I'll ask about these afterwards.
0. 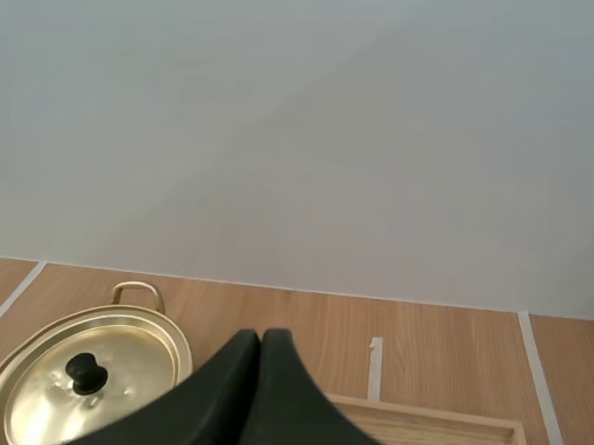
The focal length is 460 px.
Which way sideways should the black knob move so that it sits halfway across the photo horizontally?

right

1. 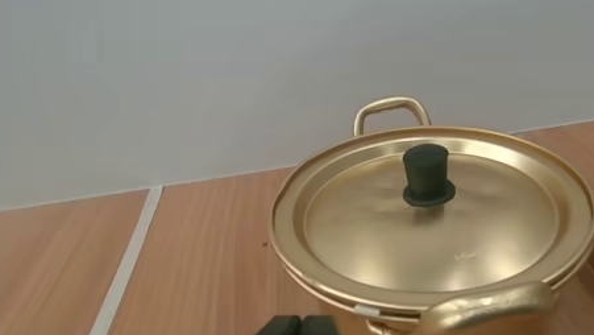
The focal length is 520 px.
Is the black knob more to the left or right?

right

